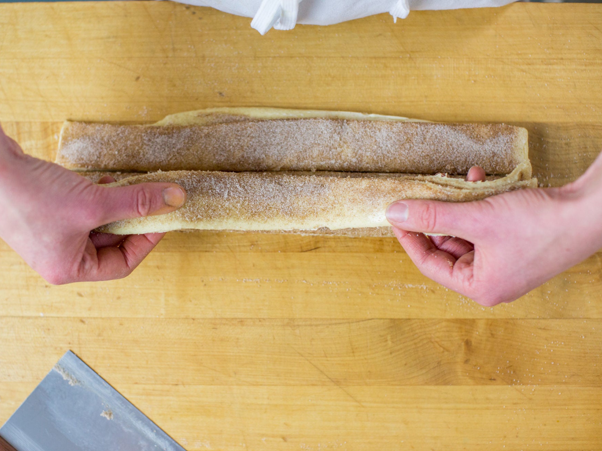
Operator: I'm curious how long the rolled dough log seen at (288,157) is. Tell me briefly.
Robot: 31.0 centimetres.
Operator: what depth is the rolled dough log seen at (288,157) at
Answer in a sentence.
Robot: The camera is 32.3 centimetres from the rolled dough log seen at (288,157).
